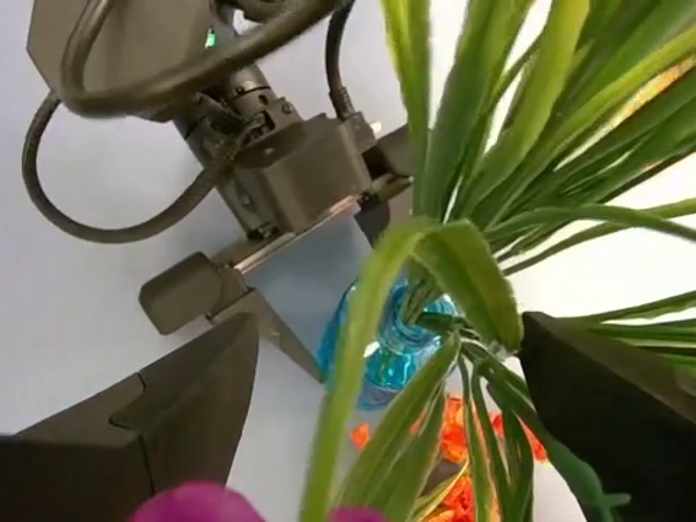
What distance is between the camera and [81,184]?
1.019ft

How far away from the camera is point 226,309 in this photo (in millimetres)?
238

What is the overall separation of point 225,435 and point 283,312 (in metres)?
0.215

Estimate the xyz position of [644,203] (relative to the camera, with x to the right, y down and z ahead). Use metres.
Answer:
(0.249, -0.048, 0.388)

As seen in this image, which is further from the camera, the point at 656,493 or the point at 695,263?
the point at 695,263

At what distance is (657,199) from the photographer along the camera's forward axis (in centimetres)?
39.3

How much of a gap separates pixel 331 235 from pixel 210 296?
0.372ft

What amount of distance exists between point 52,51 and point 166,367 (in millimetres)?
141

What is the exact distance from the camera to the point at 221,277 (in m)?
0.237

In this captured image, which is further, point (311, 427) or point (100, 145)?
point (100, 145)

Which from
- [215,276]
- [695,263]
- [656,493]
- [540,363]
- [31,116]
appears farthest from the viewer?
[695,263]

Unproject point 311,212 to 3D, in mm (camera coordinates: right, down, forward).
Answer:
(-16, -22, 210)

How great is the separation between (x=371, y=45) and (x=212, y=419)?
15.15 inches

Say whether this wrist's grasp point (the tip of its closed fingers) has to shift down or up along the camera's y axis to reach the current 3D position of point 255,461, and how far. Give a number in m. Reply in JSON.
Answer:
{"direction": "down", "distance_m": 0.096}

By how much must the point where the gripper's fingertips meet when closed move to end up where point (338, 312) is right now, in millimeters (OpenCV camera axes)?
(-18, 15, 191)

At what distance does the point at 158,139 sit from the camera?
332mm

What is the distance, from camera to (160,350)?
11.05 inches

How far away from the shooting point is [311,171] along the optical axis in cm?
20.3

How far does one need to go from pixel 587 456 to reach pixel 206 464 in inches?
2.58

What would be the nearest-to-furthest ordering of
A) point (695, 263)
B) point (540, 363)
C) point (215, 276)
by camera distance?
point (540, 363), point (215, 276), point (695, 263)

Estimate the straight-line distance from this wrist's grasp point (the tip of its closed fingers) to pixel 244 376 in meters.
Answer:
0.036

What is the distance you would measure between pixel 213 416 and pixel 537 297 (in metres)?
0.302

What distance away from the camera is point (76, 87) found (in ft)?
0.515

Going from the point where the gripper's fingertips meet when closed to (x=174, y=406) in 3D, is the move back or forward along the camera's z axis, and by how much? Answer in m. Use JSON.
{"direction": "back", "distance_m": 0.043}

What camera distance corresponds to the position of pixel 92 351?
0.274 m

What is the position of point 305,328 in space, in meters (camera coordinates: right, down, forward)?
(-0.027, 0.042, 0.300)

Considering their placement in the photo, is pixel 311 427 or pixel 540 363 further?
pixel 311 427
